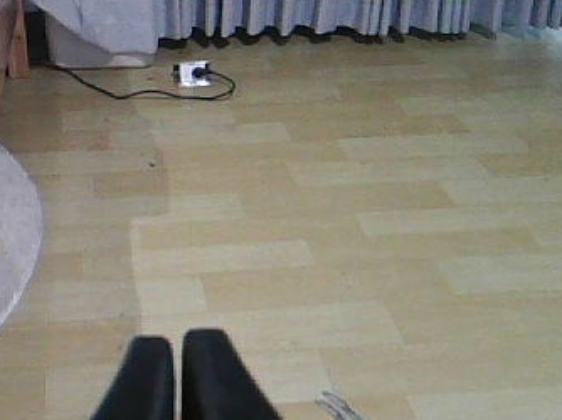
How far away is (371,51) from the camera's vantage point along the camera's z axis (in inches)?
113.89

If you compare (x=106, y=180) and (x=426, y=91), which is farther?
(x=426, y=91)

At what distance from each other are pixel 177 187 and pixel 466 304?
725 mm

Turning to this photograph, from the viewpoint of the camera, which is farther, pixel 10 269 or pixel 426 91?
pixel 426 91

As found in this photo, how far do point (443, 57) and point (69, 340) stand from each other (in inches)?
70.74

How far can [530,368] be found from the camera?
1560 millimetres

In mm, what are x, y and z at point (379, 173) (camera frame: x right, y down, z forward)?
(245, -91, 2144)

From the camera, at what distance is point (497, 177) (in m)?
2.165

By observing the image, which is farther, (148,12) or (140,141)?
(148,12)

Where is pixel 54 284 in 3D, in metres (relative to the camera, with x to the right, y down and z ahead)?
(-0.454, 0.153, 1.649)

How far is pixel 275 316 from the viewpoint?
5.331ft

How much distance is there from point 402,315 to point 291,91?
1084 mm

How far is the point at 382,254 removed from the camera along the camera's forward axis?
1833 mm

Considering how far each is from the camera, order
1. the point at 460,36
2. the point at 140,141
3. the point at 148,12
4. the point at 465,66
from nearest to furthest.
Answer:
the point at 140,141 → the point at 148,12 → the point at 465,66 → the point at 460,36

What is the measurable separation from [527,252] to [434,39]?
133.3 centimetres

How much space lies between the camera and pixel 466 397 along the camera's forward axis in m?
1.485

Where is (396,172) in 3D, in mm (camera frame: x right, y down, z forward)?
(288, -96, 2159)

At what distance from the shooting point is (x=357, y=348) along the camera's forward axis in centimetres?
156.6

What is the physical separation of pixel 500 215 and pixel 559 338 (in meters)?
0.428

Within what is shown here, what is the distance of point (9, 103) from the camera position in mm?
2374

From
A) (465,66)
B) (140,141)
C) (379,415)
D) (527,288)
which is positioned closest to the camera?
(379,415)

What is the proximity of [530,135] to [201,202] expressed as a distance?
980 millimetres

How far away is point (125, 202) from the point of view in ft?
6.384
